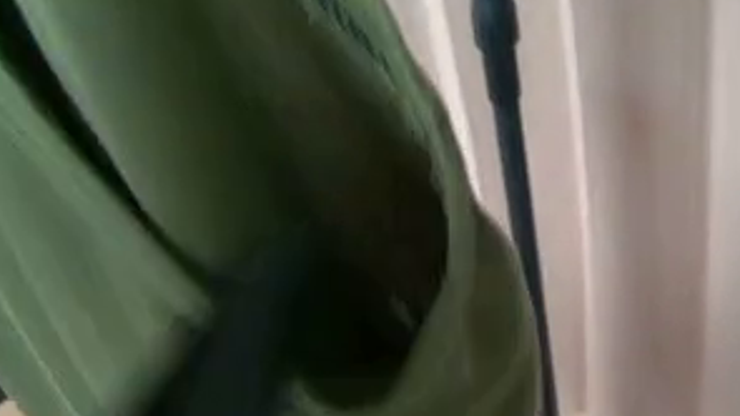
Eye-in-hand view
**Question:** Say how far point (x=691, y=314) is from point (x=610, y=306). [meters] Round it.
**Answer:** Approximately 0.10m.

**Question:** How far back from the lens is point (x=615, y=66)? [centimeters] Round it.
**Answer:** Point (x=615, y=66) sits about 75cm away.

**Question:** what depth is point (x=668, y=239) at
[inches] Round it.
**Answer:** Point (x=668, y=239) sits about 34in away.

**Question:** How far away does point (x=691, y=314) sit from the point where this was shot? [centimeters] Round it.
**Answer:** Looks like 92cm.

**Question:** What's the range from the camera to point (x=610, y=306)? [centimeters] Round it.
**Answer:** It's roughly 93cm from the lens.

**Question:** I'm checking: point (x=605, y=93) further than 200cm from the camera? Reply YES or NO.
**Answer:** NO

